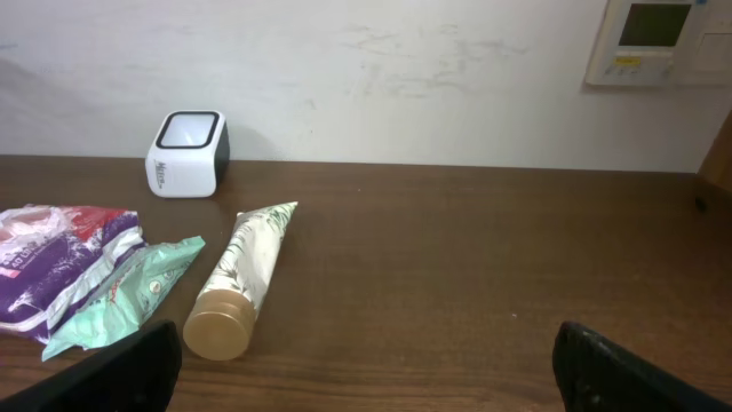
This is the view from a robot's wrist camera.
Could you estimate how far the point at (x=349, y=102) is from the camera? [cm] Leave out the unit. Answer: 58.4
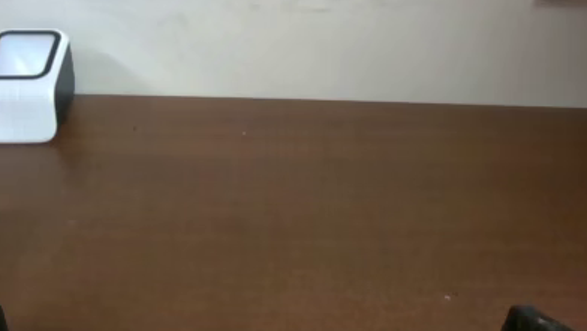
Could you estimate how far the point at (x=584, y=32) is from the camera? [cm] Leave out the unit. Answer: 61.7
